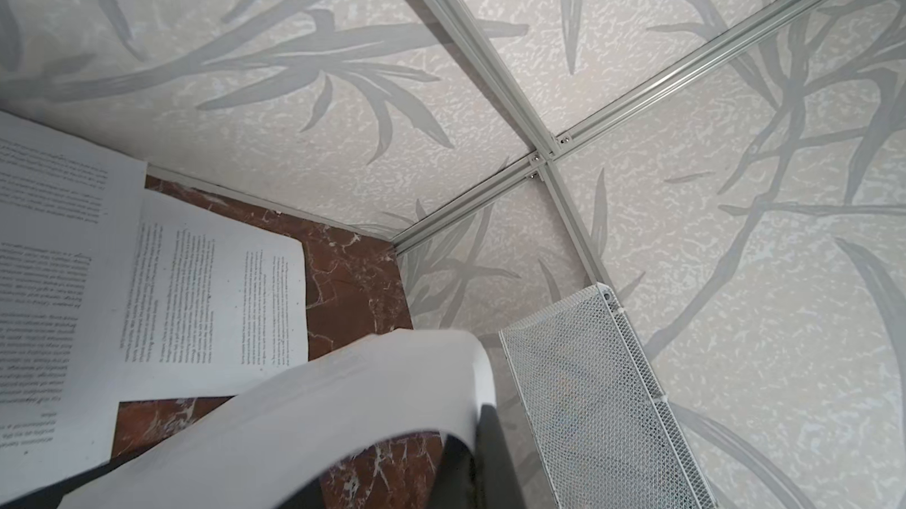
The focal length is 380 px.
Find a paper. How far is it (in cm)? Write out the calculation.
Position in the image: (212, 333)
Endpoints: (207, 211), (215, 395)
Span in pixels = √((215 − 207)² + (395 − 211)²) = 184 px
Physical span ≈ 20.6 cm
Depth = focal length × physical span / span in pixels = 380 × 20.6 / 184 = 42.5 cm
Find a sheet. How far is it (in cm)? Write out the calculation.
Position in the image: (39, 199)
Endpoints: (40, 126), (40, 486)
Span in pixels = 486 − 126 = 360 px
Physical span ≈ 29.7 cm
Depth = focal length × physical span / span in pixels = 380 × 29.7 / 360 = 31.4 cm
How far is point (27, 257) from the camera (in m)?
0.320
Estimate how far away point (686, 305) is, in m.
0.600
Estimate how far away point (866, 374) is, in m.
0.492
